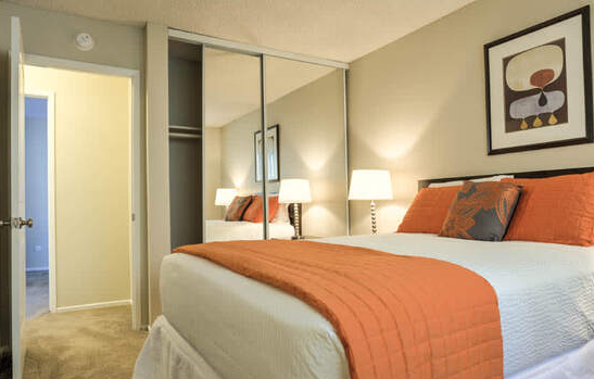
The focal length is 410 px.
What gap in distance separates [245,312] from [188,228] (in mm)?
2637

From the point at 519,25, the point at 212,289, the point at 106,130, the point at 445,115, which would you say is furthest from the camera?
the point at 106,130

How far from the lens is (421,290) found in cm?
113

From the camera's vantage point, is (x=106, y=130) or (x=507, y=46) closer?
(x=507, y=46)

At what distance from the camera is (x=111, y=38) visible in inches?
134

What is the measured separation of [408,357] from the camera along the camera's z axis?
3.21 ft

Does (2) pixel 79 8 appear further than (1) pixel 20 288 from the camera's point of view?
Yes

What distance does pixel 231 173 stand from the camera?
12.4 feet

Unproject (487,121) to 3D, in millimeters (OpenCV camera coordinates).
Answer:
(1362, -489, 2904)

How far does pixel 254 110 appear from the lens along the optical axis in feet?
12.9

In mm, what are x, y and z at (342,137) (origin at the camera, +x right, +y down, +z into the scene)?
(481, -544, 4310)

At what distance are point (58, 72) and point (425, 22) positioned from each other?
3368mm

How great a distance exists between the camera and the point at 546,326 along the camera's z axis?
1.35m

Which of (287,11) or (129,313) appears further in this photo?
(129,313)

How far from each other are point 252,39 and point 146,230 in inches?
74.3

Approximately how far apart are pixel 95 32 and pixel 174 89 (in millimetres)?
715

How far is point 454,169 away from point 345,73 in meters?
1.75

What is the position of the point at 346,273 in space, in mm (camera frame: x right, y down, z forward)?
(157, 261, 1274)

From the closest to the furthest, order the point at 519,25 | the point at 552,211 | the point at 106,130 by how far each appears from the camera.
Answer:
the point at 552,211
the point at 519,25
the point at 106,130

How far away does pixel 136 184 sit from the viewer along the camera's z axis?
3.40 metres

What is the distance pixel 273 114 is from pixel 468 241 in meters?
2.35

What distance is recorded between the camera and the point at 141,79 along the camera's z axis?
3474 mm

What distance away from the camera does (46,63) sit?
125 inches
